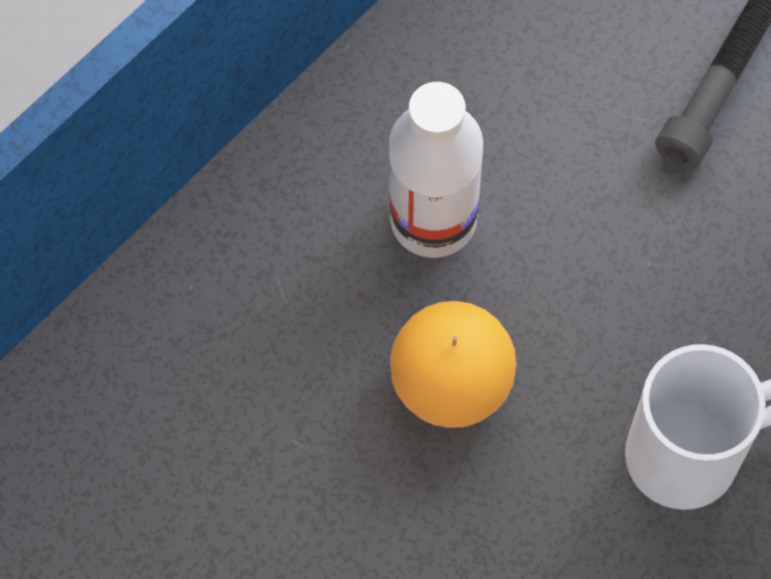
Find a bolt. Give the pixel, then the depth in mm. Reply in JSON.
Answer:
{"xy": [713, 90], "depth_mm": 1232}

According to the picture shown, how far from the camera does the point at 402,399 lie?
3.775ft

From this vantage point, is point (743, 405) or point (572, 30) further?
point (572, 30)

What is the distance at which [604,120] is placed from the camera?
1253 millimetres

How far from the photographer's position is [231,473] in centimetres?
116.9

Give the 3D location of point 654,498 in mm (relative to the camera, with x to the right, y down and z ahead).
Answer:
(154, 119, 1156)

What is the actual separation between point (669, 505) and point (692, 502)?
16mm

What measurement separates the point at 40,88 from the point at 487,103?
100.4 centimetres

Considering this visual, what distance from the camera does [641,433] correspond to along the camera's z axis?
110.4cm

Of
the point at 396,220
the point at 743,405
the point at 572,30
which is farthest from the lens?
the point at 572,30

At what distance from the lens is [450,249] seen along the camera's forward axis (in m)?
1.213

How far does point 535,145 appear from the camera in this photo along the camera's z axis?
124.7 cm

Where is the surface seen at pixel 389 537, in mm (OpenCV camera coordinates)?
(2, 141, 1154)

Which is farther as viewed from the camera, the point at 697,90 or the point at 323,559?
the point at 697,90

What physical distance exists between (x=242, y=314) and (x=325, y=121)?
0.450ft

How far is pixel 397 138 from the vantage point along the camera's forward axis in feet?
3.690

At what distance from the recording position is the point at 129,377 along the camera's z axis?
119.2 centimetres

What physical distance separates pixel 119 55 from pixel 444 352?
0.242 meters
